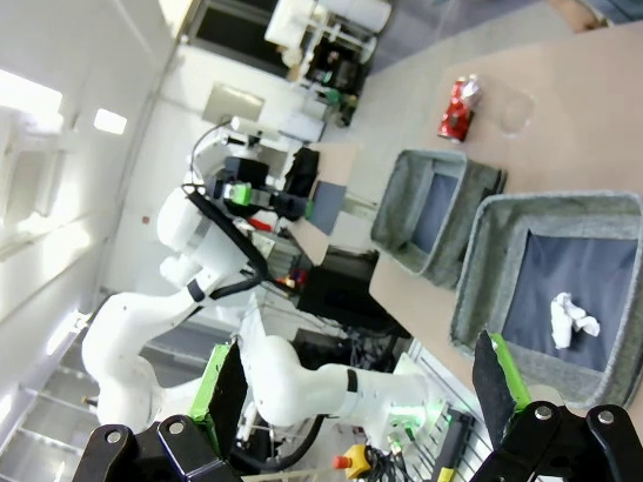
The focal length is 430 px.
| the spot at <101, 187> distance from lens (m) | 4.66 |
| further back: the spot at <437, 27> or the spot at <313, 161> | spot at <437, 27> |
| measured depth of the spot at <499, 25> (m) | 2.37 |
